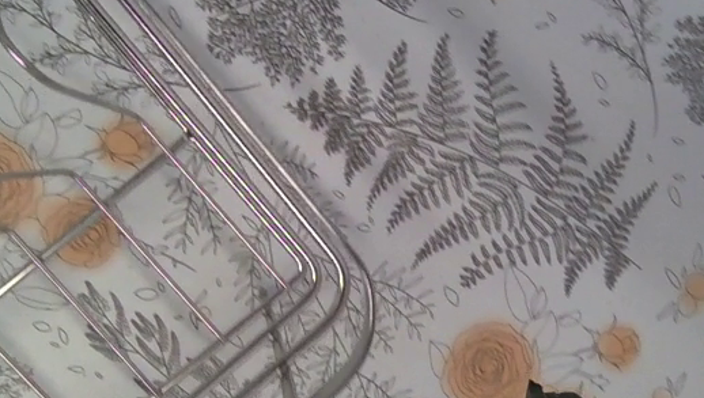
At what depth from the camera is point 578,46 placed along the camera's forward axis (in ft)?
0.808

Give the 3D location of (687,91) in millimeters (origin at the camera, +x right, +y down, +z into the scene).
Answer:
(144, -46, 249)

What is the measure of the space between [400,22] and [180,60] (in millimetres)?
89

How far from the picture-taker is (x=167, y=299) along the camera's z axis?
0.231 meters

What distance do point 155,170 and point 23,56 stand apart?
0.066 metres

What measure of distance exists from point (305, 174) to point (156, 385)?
103mm

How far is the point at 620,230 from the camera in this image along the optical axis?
0.806 feet

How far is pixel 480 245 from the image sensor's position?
241mm

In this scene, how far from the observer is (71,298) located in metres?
0.228

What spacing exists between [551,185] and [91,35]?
0.194m

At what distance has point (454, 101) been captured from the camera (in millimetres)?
242

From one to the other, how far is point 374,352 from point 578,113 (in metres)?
0.131

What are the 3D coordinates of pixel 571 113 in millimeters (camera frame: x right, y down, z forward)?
(92, -36, 245)

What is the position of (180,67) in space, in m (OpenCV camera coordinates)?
(-0.067, -0.051, 0.234)

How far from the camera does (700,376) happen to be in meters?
0.246

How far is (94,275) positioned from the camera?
0.230m

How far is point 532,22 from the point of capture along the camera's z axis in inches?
9.65

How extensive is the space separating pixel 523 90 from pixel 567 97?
0.019 metres
